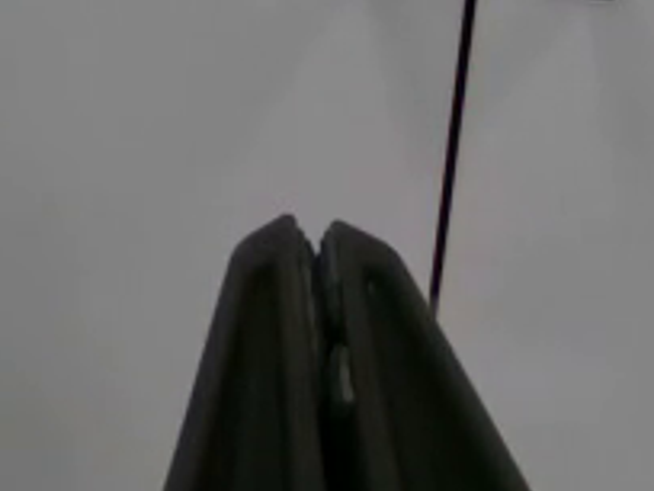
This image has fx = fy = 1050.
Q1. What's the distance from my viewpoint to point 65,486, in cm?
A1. 56.4

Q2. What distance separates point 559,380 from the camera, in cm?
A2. 46.2

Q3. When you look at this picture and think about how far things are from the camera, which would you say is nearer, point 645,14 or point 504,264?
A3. point 645,14

